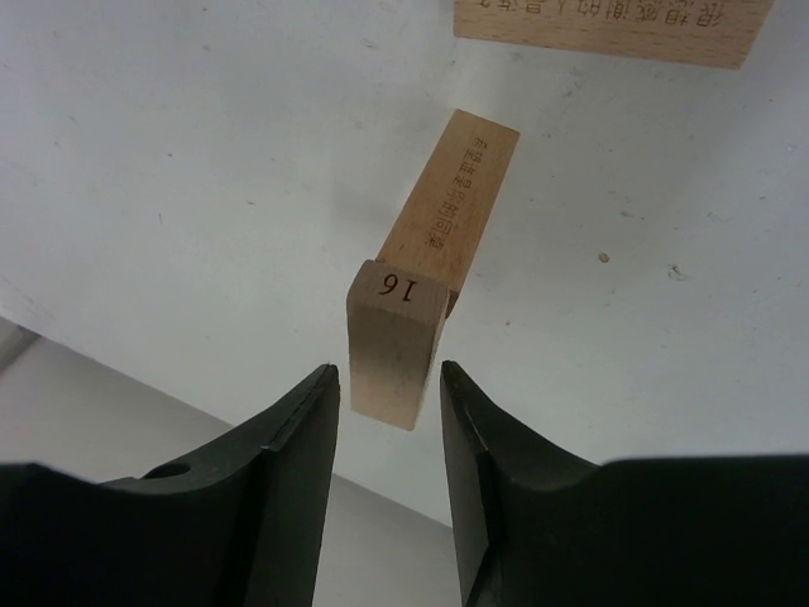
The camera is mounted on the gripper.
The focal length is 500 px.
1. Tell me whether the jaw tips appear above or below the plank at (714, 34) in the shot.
below
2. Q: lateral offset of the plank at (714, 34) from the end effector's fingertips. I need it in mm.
79 to the right
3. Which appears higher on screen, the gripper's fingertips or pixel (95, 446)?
the gripper's fingertips
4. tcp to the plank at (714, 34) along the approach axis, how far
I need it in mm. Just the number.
45
